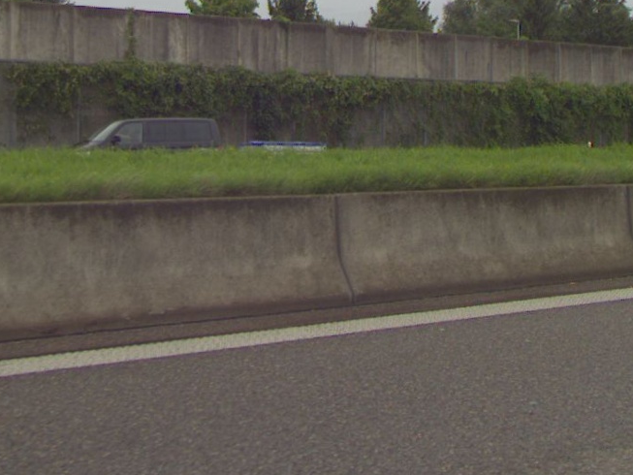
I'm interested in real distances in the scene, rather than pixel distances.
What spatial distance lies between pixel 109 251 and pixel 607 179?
205 inches

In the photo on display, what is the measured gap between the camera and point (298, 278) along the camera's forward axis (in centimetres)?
733

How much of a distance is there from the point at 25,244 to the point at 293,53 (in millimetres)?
36809

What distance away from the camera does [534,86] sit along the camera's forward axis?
49.4 metres

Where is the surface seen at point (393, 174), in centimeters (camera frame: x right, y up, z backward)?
(63, 52, -814)

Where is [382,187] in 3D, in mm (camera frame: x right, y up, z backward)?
(526, 397, -7920)

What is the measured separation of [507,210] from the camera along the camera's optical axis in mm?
8698

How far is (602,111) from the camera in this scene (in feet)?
175

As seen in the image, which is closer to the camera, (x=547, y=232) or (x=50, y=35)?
(x=547, y=232)

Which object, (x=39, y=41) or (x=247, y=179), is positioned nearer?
(x=247, y=179)

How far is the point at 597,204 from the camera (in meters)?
9.44

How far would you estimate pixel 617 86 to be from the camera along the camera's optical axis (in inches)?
2102

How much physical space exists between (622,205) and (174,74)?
29908 millimetres

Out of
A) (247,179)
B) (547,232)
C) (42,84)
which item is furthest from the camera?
(42,84)

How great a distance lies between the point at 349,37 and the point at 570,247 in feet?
118

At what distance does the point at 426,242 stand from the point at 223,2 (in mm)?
35637

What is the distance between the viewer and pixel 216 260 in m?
7.01

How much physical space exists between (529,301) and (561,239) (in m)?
1.69

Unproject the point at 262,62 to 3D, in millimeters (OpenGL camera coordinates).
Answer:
(-2390, 7340, -41166)

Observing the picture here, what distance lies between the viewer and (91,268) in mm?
6412

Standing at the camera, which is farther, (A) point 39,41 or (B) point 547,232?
(A) point 39,41

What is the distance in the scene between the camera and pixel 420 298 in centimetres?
792

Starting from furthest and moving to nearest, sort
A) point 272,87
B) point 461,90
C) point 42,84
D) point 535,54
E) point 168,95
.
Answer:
point 535,54 → point 461,90 → point 272,87 → point 168,95 → point 42,84
